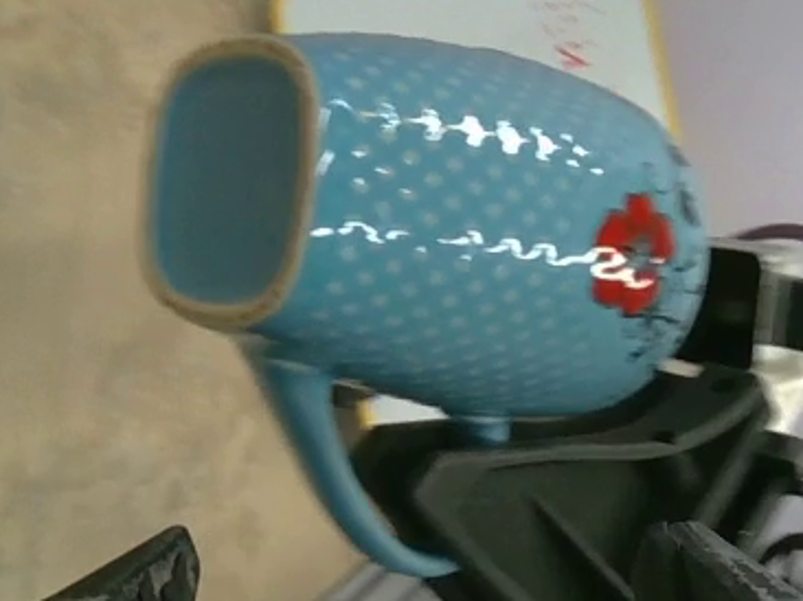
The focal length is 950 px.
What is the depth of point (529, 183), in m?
0.176
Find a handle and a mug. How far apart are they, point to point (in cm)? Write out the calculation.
Handle: at (297, 387), depth: about 17.7 cm
Mug: at (424, 218), depth: about 16.4 cm
Offset in the image plane: about 3.8 cm
Depth offset = 17.7 - 16.4 = 1.3 cm
Total distance = sqrt(offset in the image plane^2 + depth offset^2) = sqrt(3.8^2 + 1.3^2) = 4.0 cm
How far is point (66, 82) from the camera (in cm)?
42.1
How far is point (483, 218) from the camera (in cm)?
17.1
